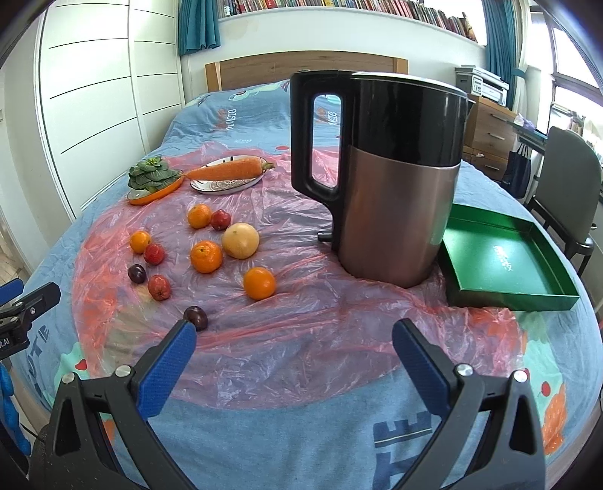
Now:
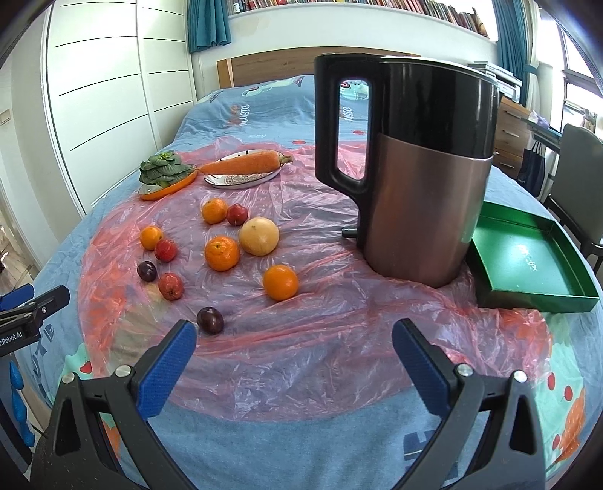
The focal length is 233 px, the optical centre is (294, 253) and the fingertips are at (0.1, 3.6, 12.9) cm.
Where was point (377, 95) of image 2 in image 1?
[348, 109]
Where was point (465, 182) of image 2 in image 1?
[431, 190]
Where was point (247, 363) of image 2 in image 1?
[228, 356]
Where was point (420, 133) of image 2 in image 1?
[388, 145]
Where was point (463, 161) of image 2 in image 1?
[429, 170]
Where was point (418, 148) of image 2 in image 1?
[385, 160]
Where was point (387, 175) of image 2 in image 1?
[357, 184]
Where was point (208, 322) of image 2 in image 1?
[193, 320]
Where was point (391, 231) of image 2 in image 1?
[361, 236]
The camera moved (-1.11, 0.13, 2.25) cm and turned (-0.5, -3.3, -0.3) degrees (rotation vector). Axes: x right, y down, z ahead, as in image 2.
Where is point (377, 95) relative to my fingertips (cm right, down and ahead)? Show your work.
Same point in image 1: (348, 109)
Lens distortion: too large to triangulate
Estimated depth ≈ 16.6 cm
Right of the camera ≈ 7.6 cm
Down from the camera ≈ -14.4 cm
From the fingertips = (right, down, depth) - fingertips = (7.6, -14.4, 16.6) - (0.1, 3.6, 12.9) = (7.5, -18.0, 3.7) cm
Is that point where the fingertips would close? no
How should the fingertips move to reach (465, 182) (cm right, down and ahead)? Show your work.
Same point in image 1: (431, 190)
Lens distortion: too large to triangulate
Estimated depth ≈ 15.6 cm
Right of the camera ≈ 15.0 cm
Down from the camera ≈ -6.2 cm
From the fingertips = (right, down, depth) - fingertips = (15.0, -6.2, 15.6) - (0.1, 3.6, 12.9) = (14.9, -9.8, 2.7) cm
Is that point where the fingertips would close? no
